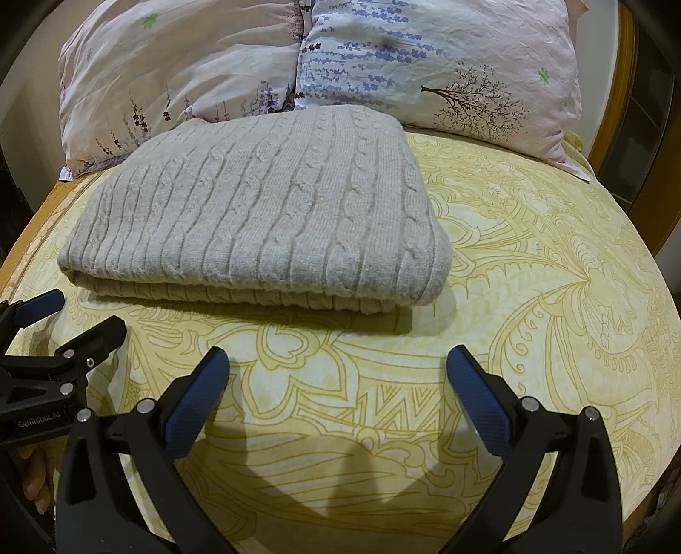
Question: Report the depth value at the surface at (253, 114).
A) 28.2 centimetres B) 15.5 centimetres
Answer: A

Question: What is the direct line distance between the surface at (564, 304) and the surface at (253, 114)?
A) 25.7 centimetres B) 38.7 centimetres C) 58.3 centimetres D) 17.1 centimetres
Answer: B

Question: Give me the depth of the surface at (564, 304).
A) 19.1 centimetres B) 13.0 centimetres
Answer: B

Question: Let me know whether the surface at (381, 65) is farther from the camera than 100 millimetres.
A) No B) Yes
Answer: B

